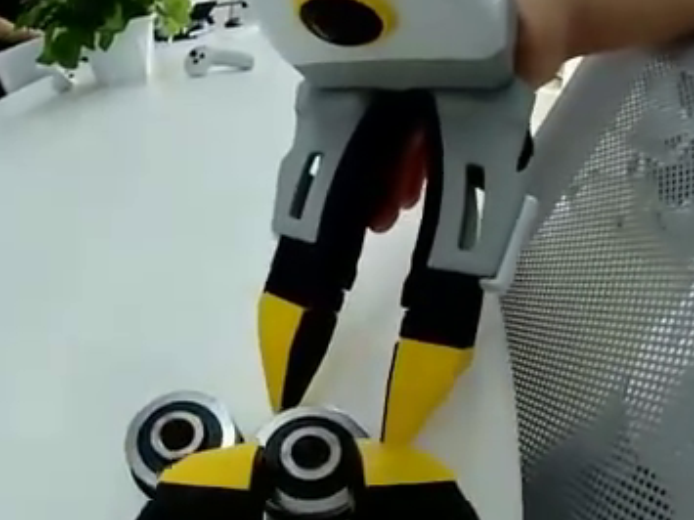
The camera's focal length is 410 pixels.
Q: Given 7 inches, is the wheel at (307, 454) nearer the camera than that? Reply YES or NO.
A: YES
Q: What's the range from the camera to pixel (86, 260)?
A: 9.2 inches
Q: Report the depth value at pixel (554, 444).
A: 6.0 inches
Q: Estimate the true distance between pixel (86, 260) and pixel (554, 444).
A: 11.2 inches
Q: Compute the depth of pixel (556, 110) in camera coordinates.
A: 9.6 inches
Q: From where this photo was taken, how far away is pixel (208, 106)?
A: 19.4 inches
